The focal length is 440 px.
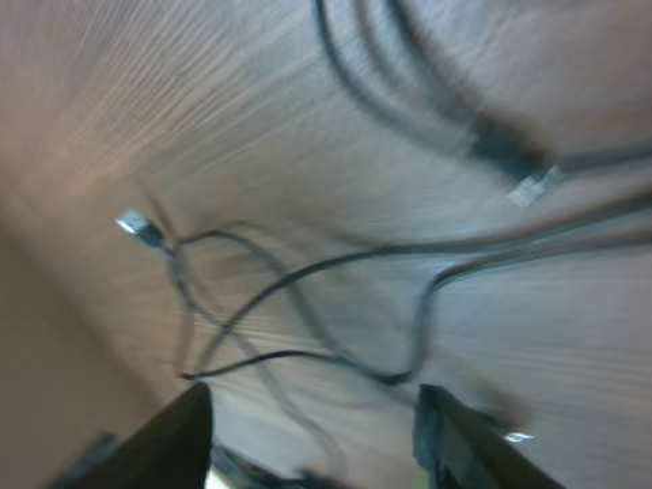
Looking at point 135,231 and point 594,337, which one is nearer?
point 594,337

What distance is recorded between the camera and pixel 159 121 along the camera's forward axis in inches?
8.40

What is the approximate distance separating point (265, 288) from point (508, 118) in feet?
0.57

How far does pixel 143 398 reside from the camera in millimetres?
748

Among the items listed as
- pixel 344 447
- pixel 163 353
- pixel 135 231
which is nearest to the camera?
pixel 135 231

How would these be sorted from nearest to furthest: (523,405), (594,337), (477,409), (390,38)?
(390,38)
(594,337)
(523,405)
(477,409)

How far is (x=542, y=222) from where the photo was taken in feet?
0.42

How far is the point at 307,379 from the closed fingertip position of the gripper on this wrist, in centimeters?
22.4

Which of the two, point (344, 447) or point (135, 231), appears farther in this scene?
point (344, 447)

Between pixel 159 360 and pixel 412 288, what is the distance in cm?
46.4

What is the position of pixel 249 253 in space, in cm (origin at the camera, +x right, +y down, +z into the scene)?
(-4.3, 0.5, 24.4)

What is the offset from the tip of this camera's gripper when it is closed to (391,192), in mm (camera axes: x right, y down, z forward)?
(25, -53, 61)

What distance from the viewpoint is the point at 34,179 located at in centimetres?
38.8

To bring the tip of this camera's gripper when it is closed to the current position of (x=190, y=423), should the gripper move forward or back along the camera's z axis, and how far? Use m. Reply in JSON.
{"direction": "back", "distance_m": 0.018}

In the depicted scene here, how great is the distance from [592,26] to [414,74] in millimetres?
44

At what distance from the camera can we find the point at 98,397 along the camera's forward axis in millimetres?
701

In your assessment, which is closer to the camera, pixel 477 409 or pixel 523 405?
pixel 523 405

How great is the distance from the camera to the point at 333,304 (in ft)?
0.74

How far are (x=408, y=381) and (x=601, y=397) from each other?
93 mm

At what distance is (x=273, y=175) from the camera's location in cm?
18.9

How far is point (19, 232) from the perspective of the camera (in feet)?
1.86

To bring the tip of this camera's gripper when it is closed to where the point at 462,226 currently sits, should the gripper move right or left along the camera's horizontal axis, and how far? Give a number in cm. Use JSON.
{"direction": "right", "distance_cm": 4.7}

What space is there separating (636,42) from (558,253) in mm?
61

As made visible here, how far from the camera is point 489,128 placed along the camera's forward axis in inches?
4.77

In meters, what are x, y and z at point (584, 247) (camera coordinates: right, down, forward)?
(0.075, 0.001, 0.127)

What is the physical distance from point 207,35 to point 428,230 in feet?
0.35

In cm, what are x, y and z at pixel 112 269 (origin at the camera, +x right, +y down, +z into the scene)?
(-20.6, 2.4, 42.0)
